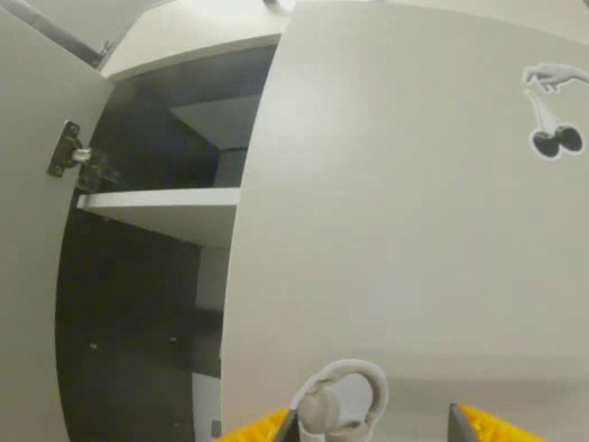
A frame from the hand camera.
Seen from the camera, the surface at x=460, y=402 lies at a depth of 13.8 cm.
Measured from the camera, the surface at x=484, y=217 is 16.1 cm away.
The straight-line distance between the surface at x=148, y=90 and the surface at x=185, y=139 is 13.9 cm.
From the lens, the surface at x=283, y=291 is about 16.4 cm away.
